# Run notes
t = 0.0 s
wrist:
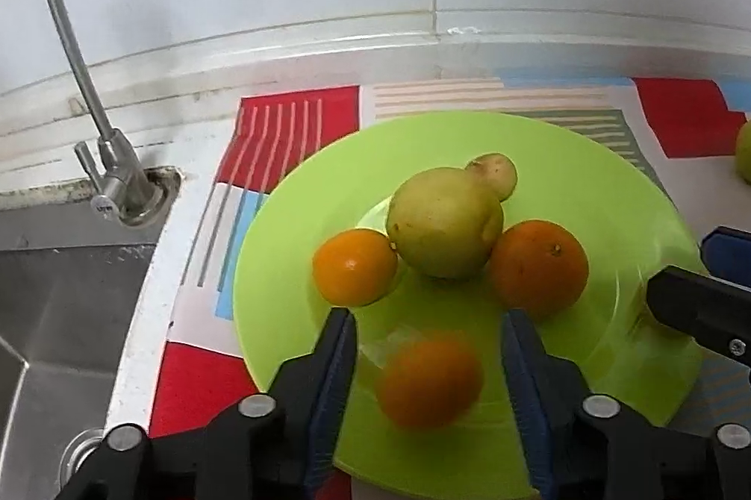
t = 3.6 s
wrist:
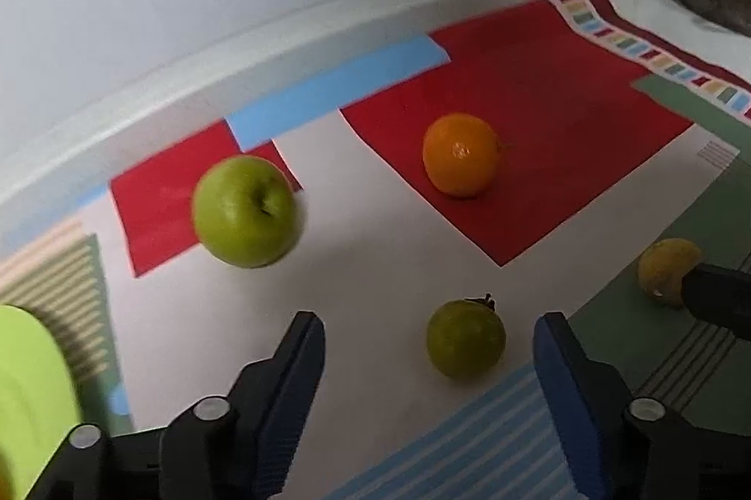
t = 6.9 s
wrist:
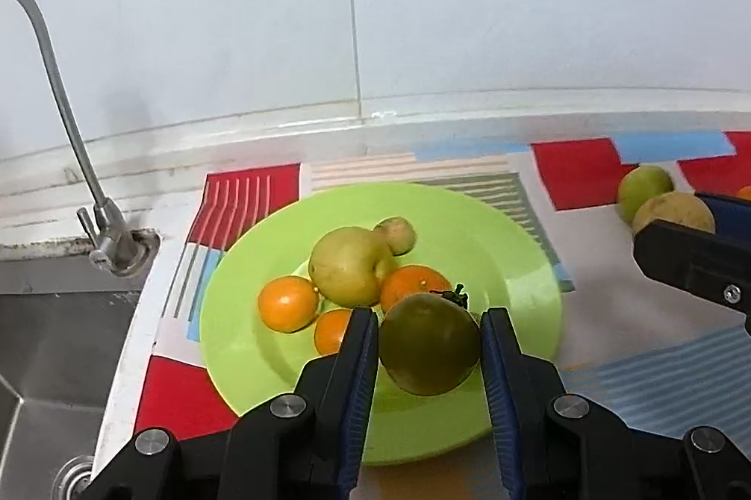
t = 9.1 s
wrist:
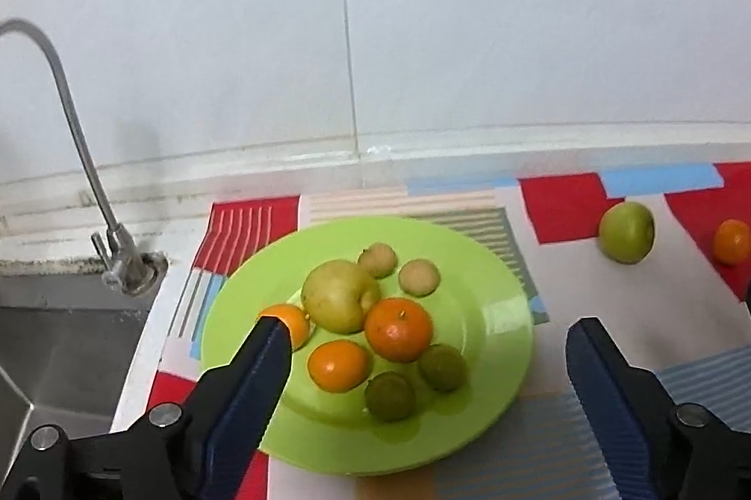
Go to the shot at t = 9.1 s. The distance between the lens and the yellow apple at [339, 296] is 0.277 m.
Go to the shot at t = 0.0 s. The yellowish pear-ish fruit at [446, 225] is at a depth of 0.186 m.
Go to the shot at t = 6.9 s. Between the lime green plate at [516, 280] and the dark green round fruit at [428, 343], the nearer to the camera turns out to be the dark green round fruit.
